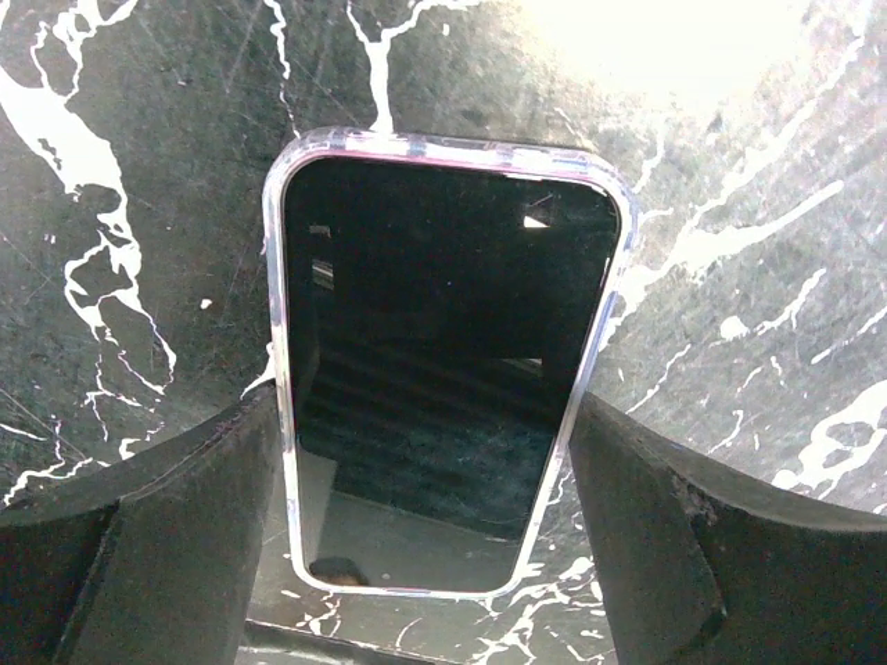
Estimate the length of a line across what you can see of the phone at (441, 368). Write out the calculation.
True size ≈ 7.9 cm
Edge pixels: (274, 353), (588, 383)
Size in pixels = √((588 − 274)² + (383 − 353)²) = 315 px
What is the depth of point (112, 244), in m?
0.12
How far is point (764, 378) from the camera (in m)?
0.15
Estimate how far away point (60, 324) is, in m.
0.14
